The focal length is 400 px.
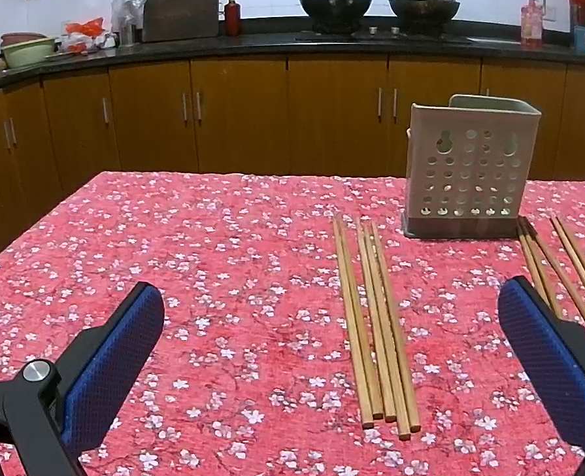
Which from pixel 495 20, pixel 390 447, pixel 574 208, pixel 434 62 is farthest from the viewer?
pixel 495 20

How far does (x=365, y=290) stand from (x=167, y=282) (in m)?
0.179

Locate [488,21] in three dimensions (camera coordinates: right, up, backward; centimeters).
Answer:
(101.9, 109.9, -169.8)

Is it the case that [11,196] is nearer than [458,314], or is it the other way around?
[458,314]

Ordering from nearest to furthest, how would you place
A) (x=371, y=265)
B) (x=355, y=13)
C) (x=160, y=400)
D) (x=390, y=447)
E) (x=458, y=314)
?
(x=390, y=447) < (x=160, y=400) < (x=458, y=314) < (x=371, y=265) < (x=355, y=13)

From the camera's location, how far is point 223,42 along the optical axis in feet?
5.087

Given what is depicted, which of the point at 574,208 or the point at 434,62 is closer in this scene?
the point at 574,208

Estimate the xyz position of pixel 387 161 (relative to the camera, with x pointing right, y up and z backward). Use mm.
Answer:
(376, 299, -1552)

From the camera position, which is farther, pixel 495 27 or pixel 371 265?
pixel 495 27

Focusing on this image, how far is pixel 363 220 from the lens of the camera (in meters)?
0.460

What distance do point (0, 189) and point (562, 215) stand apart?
1.737m

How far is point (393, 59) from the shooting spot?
134.9 centimetres

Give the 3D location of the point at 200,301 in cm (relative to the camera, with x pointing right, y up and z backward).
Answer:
(-7.9, -5.6, -34.0)

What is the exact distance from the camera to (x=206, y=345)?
0.295 m

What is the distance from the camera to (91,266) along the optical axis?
38.2 cm

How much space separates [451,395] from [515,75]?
152.7 centimetres

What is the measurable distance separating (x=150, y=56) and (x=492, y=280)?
4.901ft

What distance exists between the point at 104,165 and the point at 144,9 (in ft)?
2.778

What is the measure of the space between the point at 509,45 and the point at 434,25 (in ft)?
1.159

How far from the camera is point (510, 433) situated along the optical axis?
0.669 ft

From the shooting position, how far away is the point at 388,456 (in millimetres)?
207

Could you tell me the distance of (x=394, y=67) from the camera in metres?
1.362

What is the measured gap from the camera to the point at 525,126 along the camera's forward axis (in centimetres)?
33.6
